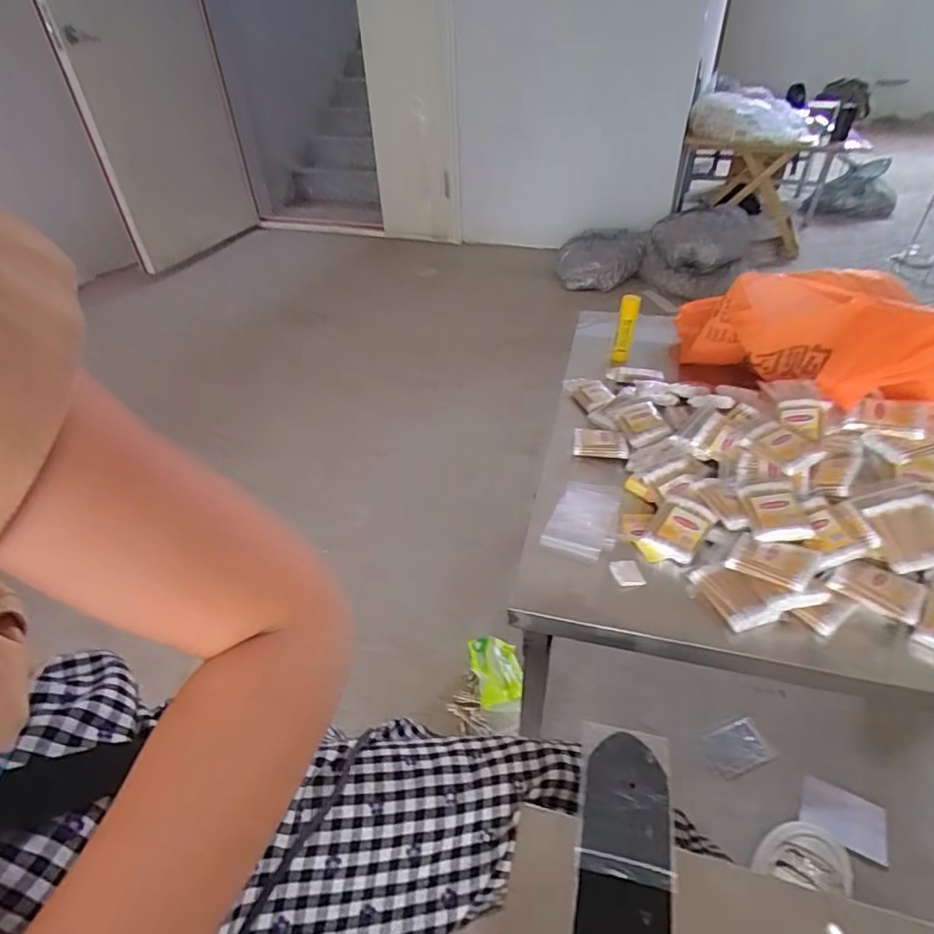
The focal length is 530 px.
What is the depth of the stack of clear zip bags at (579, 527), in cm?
64.1
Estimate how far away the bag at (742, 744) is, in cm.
87.0
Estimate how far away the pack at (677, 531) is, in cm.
60.1
